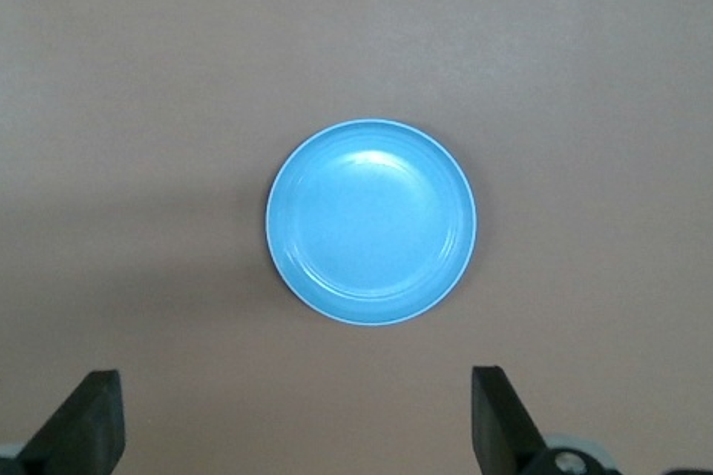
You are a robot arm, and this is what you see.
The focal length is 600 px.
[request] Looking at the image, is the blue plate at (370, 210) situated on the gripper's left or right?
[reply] right
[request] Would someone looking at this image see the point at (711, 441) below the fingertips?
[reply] yes
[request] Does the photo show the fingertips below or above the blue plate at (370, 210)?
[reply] below
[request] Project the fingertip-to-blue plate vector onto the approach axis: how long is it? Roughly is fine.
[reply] approximately 16 inches
